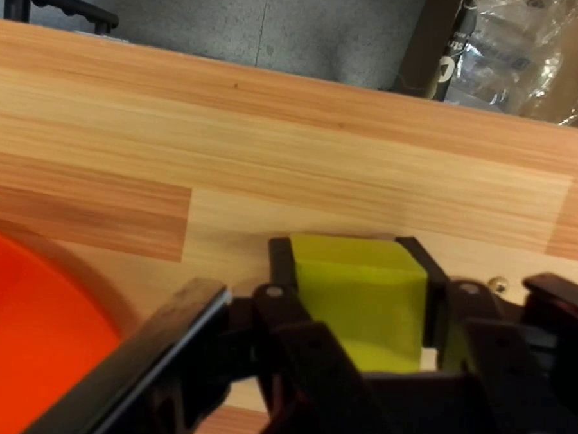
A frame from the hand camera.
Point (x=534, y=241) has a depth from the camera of 0.188 metres.
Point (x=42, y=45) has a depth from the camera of 0.167 metres.
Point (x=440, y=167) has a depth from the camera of 0.181 metres.
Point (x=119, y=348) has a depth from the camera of 0.100 metres.
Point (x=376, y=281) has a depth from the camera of 0.144 metres.
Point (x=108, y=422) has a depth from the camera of 0.080 metres.
